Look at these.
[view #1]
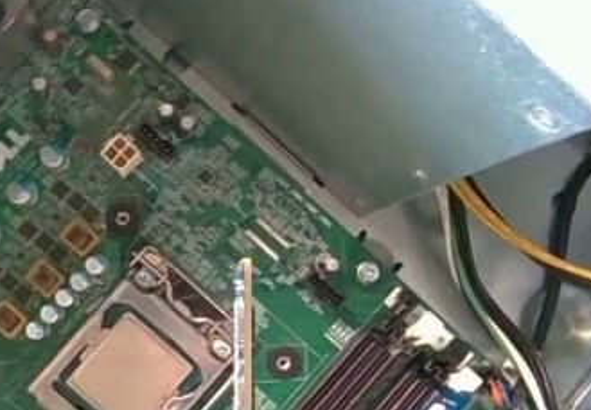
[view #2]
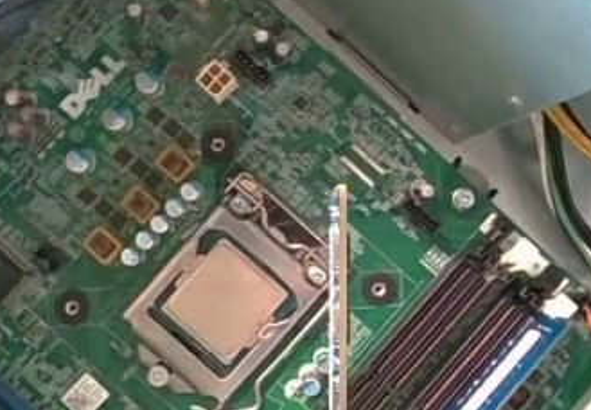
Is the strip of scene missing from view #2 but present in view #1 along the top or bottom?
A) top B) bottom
A) top

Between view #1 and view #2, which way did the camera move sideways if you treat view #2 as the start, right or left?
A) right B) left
A) right

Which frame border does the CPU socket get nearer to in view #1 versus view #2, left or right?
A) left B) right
A) left

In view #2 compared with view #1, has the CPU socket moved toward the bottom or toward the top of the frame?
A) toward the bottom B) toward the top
B) toward the top

